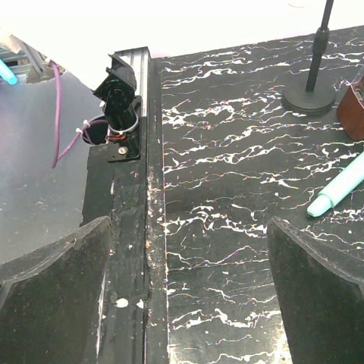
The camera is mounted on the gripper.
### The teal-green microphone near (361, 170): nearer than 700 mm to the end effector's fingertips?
yes

